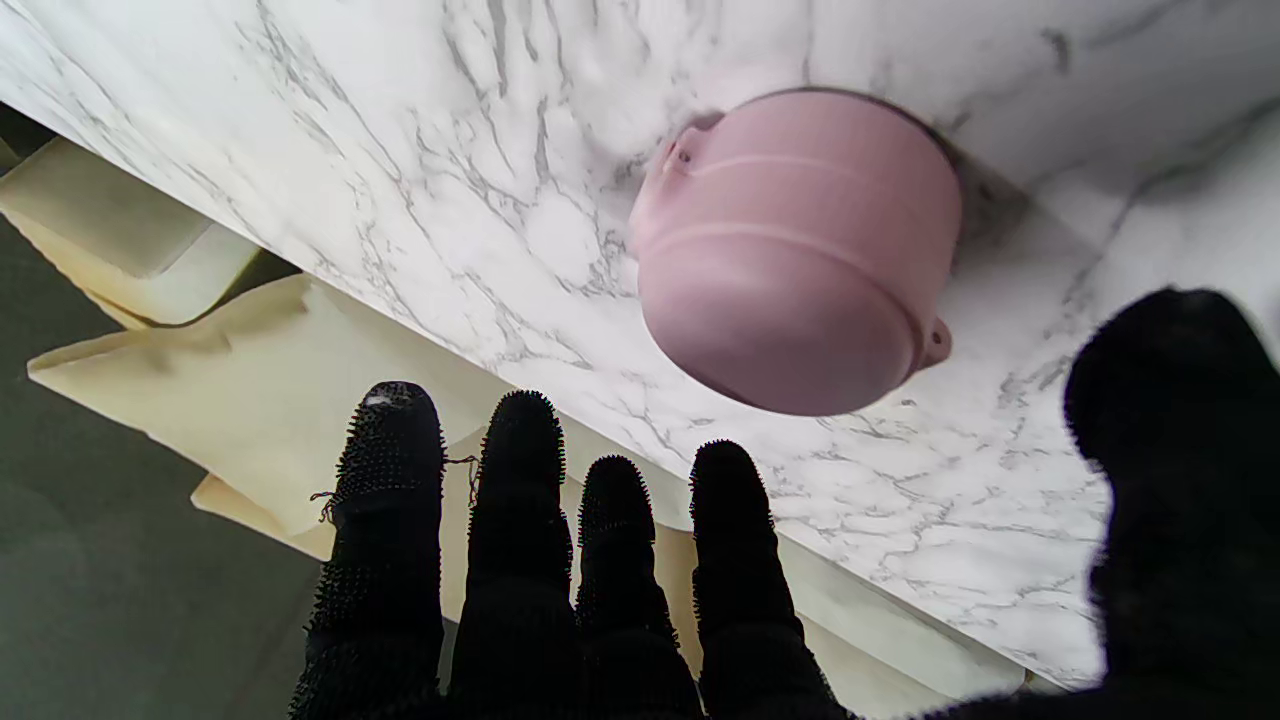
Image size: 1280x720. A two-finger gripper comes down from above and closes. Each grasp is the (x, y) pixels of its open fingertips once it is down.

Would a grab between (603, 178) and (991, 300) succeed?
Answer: Yes

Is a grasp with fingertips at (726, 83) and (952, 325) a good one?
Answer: Yes

